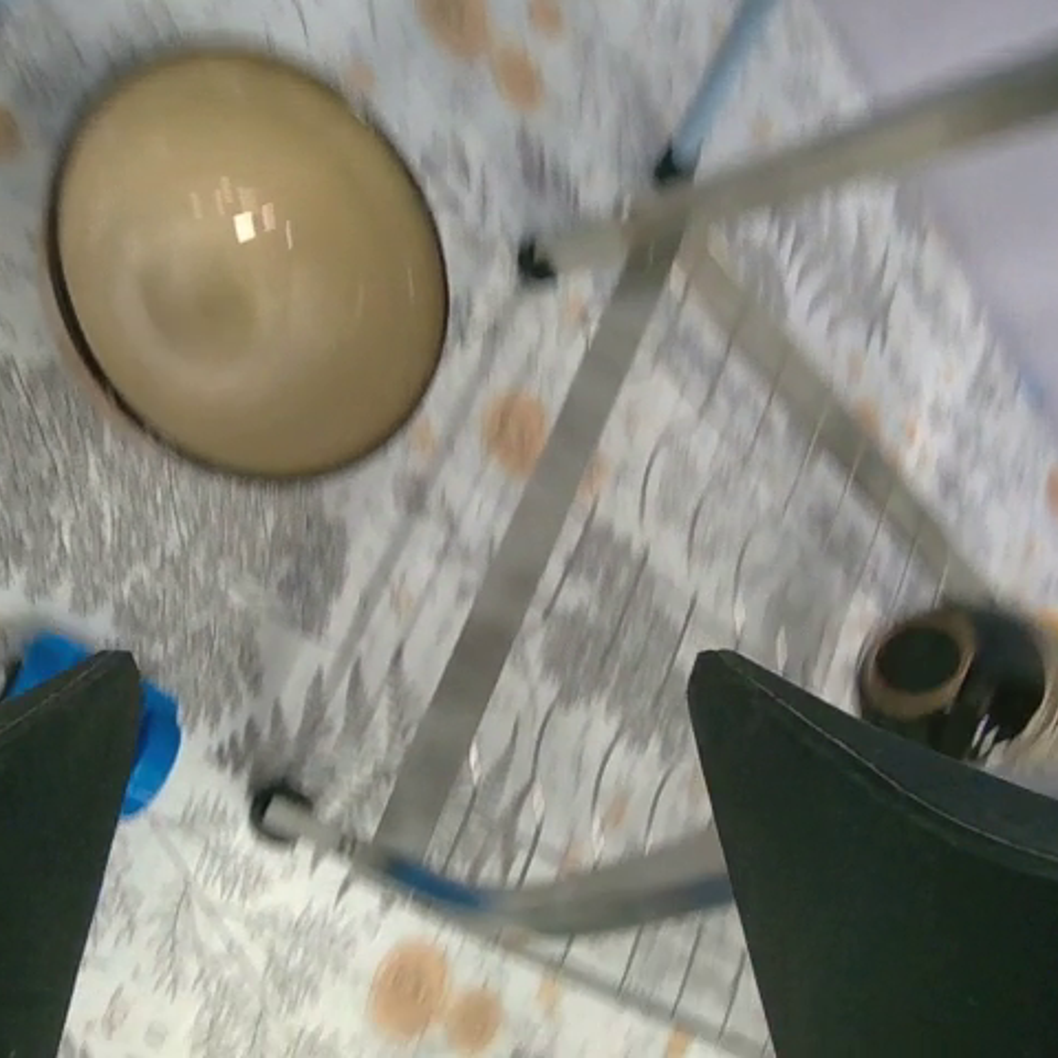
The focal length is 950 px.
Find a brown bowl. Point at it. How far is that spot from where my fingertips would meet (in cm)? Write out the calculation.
Where the fingertips would meet: pixel (420, 659), depth: about 14.9 cm
Brown bowl: pixel (245, 247), depth: about 32.4 cm
Ahead = object depth - fingertip depth = 32.4 - 14.9 = 17.5 cm
Right of the fingertips: about -6.2 cm
Down from the fingertips: about -11.8 cm
Straight-line distance = sqrt(ahead^2 + right^2 + down^2) = sqrt(17.5^2 + (-6.2)^2 + (-11.8)^2) = 22.0 cm
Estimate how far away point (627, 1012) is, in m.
0.461
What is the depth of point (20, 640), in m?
0.299
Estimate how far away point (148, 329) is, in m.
0.316
